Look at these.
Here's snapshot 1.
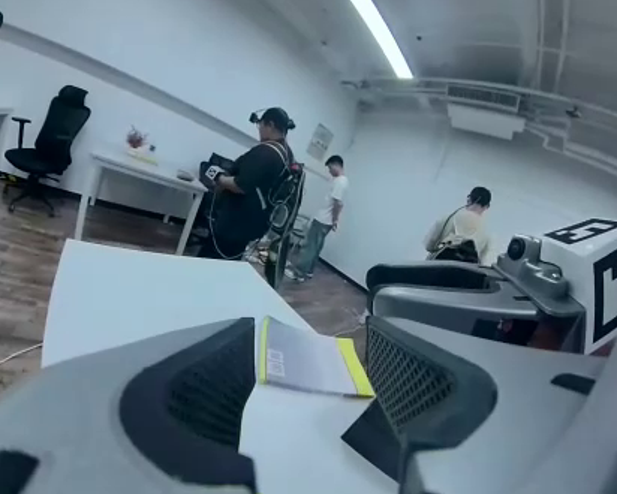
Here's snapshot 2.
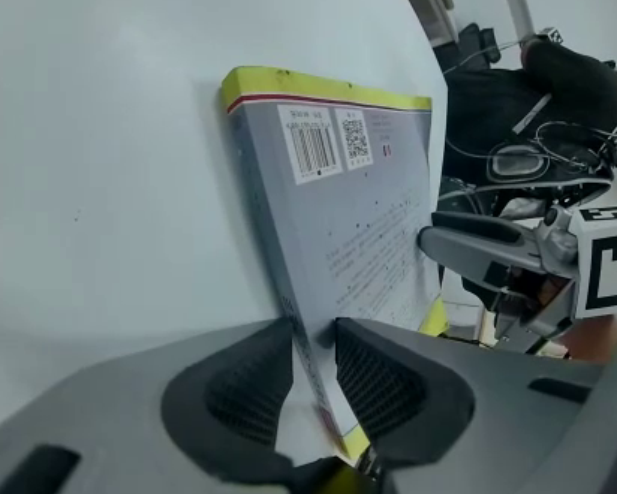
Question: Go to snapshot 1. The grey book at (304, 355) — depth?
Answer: 51 centimeters

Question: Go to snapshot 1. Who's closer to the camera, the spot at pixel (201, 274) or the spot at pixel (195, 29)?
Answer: the spot at pixel (201, 274)

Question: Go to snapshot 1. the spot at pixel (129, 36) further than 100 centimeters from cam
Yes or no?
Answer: yes

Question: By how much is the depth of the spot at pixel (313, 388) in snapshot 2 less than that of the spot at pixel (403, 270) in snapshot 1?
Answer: 6 centimeters

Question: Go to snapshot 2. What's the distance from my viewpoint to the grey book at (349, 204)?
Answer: 12 centimeters

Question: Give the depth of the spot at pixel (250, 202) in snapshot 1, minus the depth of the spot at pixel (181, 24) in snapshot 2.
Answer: 128 centimeters

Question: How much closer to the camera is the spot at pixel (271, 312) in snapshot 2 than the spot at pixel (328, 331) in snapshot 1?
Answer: 202 centimeters

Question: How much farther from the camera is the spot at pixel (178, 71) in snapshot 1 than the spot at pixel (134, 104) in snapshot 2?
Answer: 175 centimeters

